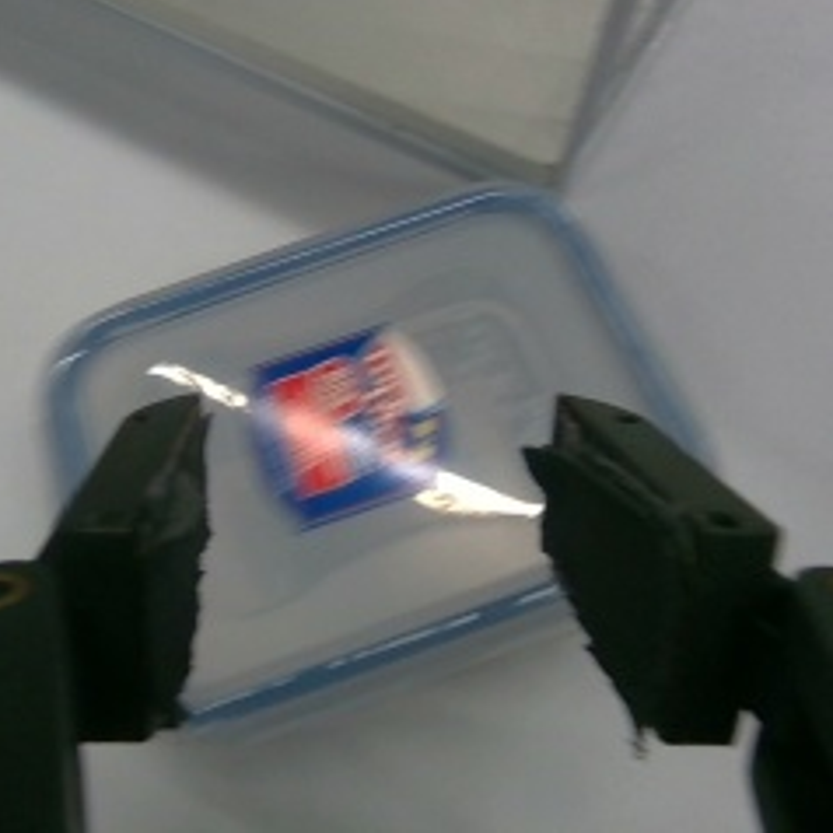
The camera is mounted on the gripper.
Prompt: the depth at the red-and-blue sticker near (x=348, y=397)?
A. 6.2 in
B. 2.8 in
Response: A. 6.2 in

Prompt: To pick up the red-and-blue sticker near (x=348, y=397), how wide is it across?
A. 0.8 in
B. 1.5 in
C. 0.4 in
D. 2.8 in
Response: B. 1.5 in

